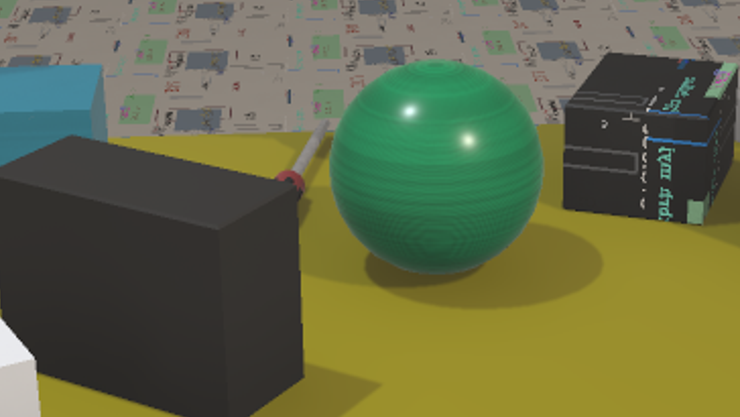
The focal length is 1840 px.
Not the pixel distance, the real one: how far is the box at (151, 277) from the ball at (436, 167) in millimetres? About 99 mm.
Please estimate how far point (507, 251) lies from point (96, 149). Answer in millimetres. About 146 mm.
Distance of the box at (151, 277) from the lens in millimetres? About 485 mm.
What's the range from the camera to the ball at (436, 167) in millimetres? About 540 mm.
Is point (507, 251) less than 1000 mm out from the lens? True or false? True.
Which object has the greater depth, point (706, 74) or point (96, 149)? Point (706, 74).
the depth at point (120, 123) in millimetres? About 2830 mm.
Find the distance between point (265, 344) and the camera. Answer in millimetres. About 495 mm.
